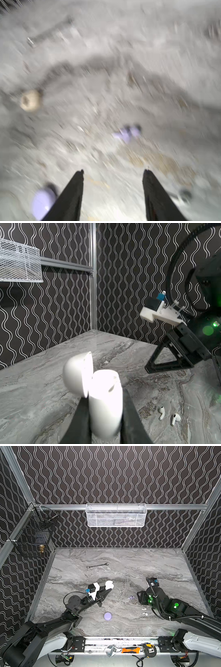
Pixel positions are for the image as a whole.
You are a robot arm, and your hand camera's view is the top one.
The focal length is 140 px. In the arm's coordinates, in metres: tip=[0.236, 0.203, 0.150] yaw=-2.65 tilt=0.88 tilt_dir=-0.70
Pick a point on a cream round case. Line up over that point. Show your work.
Cream round case: pixel (30, 100)
Spot straight below the gripper: (148, 162)
Offset right in the picture ≈ -0.269 m
Offset up in the picture ≈ 0.131 m
Picture right, in the arm's axes = (cos(yaw), sin(yaw)) = (cos(-2.65), sin(-2.65)) = (-0.882, -0.472)
Picture up, in the arm's axes = (-sin(yaw), cos(yaw)) = (0.472, -0.882)
Move = offset right · picture right + offset up · picture up = -0.269 · (-0.882, -0.472) + 0.131 · (0.472, -0.882) = (0.299, 0.011) m
Target = tip + move = (0.236, 0.203) + (0.299, 0.011) = (0.535, 0.214) m
Length of the move = √(0.299² + 0.011²) = 0.299 m
Lined up to begin with (within 0.02 m)? 0.299 ≥ 0.02, so no
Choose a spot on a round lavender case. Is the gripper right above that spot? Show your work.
Round lavender case: pixel (41, 202)
Spot straight below the gripper: (148, 162)
Offset right in the picture ≈ -0.195 m
Offset up in the picture ≈ -0.065 m
Picture right, in the arm's axes = (cos(yaw), sin(yaw)) = (cos(-2.65), sin(-2.65)) = (-0.882, -0.472)
Picture up, in the arm's axes = (-sin(yaw), cos(yaw)) = (0.472, -0.882)
Move = offset right · picture right + offset up · picture up = -0.195 · (-0.882, -0.472) + (-0.065) · (0.472, -0.882) = (0.141, 0.149) m
Target = tip + move = (0.236, 0.203) + (0.141, 0.149) = (0.377, 0.352) m
Length of the move = √(0.141² + 0.149²) = 0.205 m
Lined up (within 0.02 m)? 0.205 ≥ 0.02, so no
